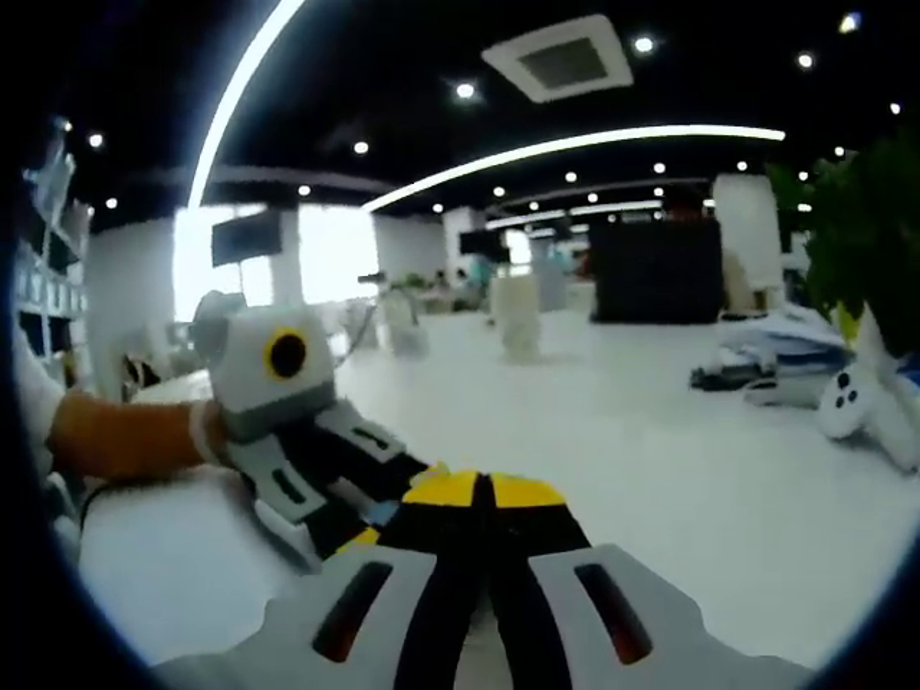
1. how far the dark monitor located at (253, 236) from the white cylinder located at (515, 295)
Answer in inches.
86.2 inches
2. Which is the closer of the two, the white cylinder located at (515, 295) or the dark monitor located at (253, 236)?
The white cylinder
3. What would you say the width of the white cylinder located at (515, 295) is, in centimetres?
6.7 centimetres
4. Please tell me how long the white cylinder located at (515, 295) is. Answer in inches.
4.9 inches
